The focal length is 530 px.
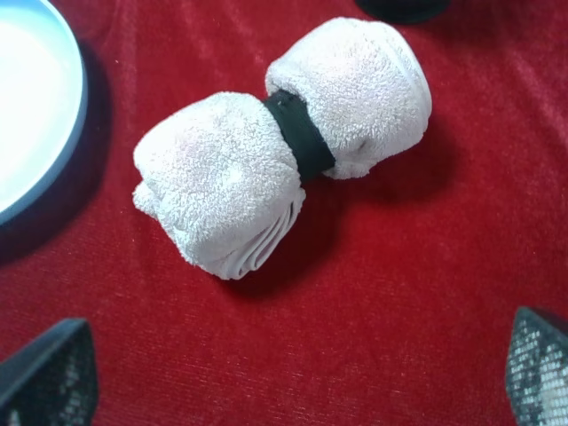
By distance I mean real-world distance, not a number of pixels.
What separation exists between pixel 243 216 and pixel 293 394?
0.116 meters

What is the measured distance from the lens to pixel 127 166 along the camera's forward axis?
0.378 metres

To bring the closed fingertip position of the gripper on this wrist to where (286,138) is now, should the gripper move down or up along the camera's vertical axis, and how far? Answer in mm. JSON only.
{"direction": "up", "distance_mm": 75}

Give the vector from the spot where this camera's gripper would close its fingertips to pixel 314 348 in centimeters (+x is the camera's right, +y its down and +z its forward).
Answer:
(1.5, 5.1, 21.4)

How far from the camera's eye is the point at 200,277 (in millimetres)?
351

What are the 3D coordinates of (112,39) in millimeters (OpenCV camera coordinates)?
(-130, -135, 411)

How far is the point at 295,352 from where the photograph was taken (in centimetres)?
33.3

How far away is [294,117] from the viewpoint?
1.019 ft

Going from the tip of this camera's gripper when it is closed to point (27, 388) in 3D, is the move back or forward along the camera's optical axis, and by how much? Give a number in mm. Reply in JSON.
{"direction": "back", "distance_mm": 25}

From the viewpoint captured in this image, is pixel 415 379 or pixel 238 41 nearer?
pixel 415 379

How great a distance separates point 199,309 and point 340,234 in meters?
0.104

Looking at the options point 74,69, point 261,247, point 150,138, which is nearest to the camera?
point 150,138

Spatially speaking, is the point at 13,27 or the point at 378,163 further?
the point at 13,27

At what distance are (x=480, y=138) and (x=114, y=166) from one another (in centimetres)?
25.4

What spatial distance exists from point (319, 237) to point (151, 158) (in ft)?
0.403

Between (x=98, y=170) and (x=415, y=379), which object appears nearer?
(x=415, y=379)

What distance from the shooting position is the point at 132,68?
0.402 meters

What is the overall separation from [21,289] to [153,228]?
3.68 inches

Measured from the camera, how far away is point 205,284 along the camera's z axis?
1.147 feet

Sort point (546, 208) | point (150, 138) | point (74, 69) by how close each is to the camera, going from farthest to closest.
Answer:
1. point (74, 69)
2. point (546, 208)
3. point (150, 138)

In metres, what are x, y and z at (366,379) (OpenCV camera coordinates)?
(0.051, 0.099, 0.326)

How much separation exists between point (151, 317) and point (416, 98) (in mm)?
212

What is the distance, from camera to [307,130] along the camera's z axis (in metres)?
0.310

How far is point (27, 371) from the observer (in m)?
0.094

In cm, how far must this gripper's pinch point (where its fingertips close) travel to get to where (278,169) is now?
18.7

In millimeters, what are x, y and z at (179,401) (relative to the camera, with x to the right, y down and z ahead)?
(-63, 113, 329)

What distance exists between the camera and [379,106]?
0.981 feet
